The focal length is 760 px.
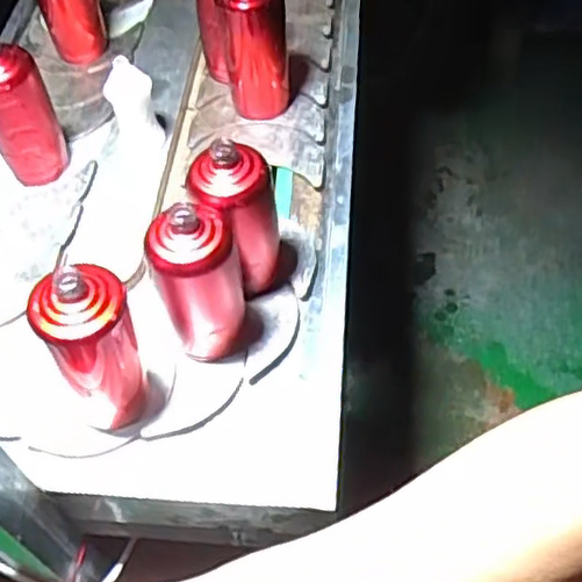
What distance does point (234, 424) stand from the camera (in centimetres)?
79.4

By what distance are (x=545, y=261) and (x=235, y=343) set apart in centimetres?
117.3

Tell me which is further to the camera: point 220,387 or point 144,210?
point 144,210

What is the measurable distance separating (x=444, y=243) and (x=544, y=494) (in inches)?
58.61

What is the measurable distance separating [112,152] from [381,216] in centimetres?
103.5

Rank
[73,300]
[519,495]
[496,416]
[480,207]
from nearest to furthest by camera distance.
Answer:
[519,495], [73,300], [496,416], [480,207]

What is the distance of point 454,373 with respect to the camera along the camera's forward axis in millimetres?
1569

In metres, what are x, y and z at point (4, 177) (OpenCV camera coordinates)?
(-0.384, -0.152, 1.011)

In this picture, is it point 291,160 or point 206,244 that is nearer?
point 206,244

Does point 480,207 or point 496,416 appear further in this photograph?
point 480,207

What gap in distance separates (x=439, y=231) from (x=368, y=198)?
214 millimetres

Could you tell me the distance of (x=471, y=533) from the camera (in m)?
0.352

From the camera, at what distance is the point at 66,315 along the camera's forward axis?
63.2 cm

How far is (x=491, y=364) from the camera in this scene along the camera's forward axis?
158.2 cm

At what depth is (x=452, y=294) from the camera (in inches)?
67.27

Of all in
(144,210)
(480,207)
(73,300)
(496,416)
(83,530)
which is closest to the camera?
(73,300)

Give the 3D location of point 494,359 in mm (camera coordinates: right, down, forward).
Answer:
(422, 143, 1591)

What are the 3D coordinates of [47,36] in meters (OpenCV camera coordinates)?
(-0.391, -0.407, 1.216)

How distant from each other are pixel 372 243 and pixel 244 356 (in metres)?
1.051

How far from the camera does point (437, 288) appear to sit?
171.6 centimetres

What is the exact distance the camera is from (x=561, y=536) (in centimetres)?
33.1

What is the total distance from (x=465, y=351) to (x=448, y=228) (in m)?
0.353

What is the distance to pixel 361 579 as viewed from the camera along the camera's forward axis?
14.22 inches
